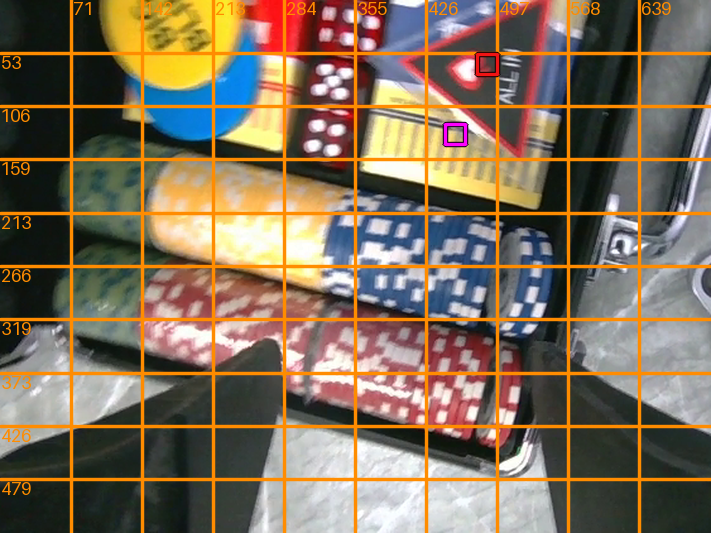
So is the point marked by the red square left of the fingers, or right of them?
My answer: right.
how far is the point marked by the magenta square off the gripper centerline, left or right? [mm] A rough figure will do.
About 16 mm to the right, I think.
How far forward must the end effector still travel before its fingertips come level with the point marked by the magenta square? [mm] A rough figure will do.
It's 82 mm.
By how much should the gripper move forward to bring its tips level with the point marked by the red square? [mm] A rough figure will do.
Estimated 87 mm.
